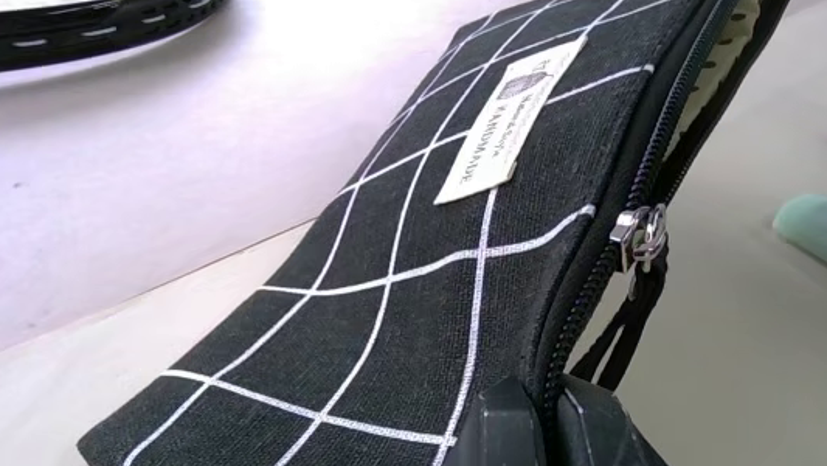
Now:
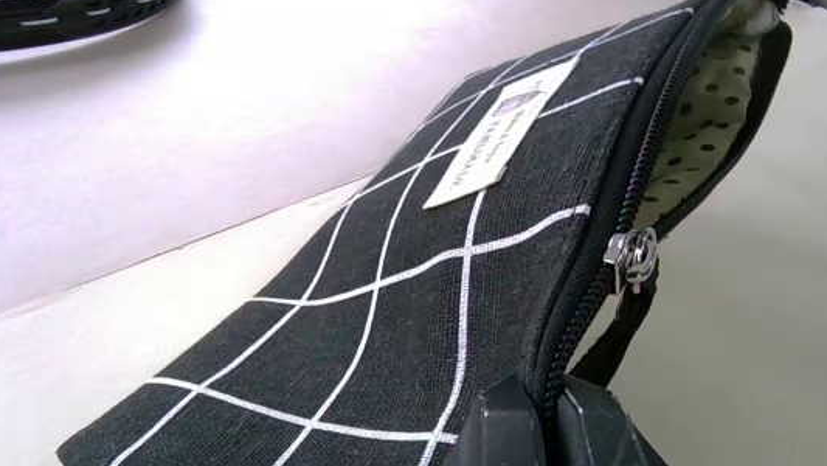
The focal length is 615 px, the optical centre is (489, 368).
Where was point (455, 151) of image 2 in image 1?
[462, 138]
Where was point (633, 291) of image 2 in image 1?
[643, 269]
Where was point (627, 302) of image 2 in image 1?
[640, 280]
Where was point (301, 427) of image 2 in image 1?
[310, 420]
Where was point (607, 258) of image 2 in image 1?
[616, 239]
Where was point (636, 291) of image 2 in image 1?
[647, 269]
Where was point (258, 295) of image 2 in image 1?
[268, 284]
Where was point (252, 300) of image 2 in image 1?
[262, 289]
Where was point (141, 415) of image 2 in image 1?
[157, 408]
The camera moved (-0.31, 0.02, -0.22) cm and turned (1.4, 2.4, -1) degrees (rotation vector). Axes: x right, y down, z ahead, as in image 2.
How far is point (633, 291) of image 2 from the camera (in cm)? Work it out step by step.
Match in image 1: (643, 269)
Lens distortion: small
Without the rotation = (643, 269) rotated by (-1.4, -2.4, 1) degrees = (617, 288)
Parallax in x = 617 - 633 = -16 px
Pixels from centre = 617 - 489 = 128 px
Depth = (focal length × move right - pixels from centre × move ahead) / parallax = (615 × (-0.31) - 128 × (-0.22)) / (-16) = (-190.65 - (-28.16)) / (-16) = -162.49 / (-16) = 10.2 cm
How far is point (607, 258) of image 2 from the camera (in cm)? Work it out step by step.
Match in image 1: (616, 239)
Lens distortion: small
Without the rotation = (616, 239) rotated by (-1.4, -2.4, 1) degrees = (591, 258)
Parallax in x = 591 - 607 = -16 px
Pixels from centre = 591 - 489 = 102 px
Depth = (focal length × move right - pixels from centre × move ahead) / parallax = (615 × (-0.31) - 102 × (-0.22)) / (-16) = (-190.65 - (-22.44)) / (-16) = -168.21 / (-16) = 10.5 cm
